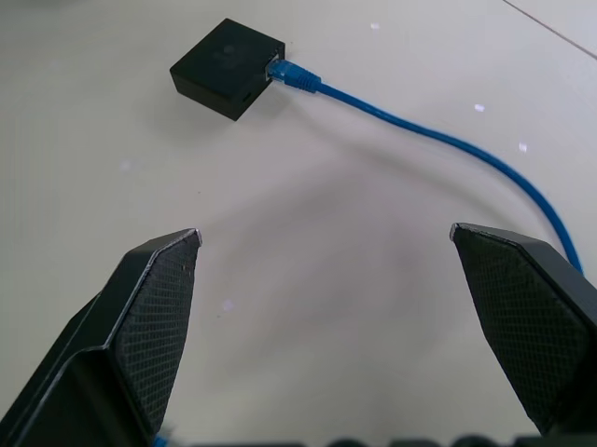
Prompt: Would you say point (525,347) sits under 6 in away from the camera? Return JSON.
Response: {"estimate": true}

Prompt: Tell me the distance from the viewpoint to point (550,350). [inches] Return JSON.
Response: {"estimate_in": 2.5}

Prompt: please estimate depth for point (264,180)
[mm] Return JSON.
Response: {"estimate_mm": 180}

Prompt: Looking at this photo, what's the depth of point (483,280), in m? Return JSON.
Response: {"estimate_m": 0.088}

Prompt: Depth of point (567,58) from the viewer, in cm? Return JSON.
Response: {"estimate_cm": 22.2}

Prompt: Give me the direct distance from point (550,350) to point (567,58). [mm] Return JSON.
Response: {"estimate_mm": 235}

